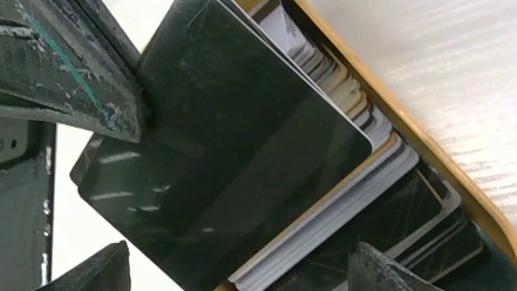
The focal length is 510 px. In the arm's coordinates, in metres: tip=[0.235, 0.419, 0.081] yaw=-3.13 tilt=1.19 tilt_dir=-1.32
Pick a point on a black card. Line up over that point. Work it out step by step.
Black card: at (250, 146)
Where the gripper would land: (237, 251)
Offset right in the picture ≈ 0.021 m
Offset up in the picture ≈ 0.020 m
Picture right, in the arm's axes = (cos(yaw), sin(yaw)) = (cos(-3.13), sin(-3.13)) = (-1.000, -0.012)
Picture up, in the arm's axes = (-sin(yaw), cos(yaw)) = (0.012, -1.000)
Move = offset right × picture right + offset up × picture up = 0.021 × (-1.000, -0.012) + 0.020 × (0.012, -1.000) = (-0.021, -0.020) m
Target = tip + move = (0.235, 0.419) + (-0.021, -0.020) = (0.214, 0.399) m
Distance to move = √((-0.021)² + (-0.020)²) = 0.029 m
Lined up before moving (within 0.02 m)? 0.029 ≥ 0.02, so no
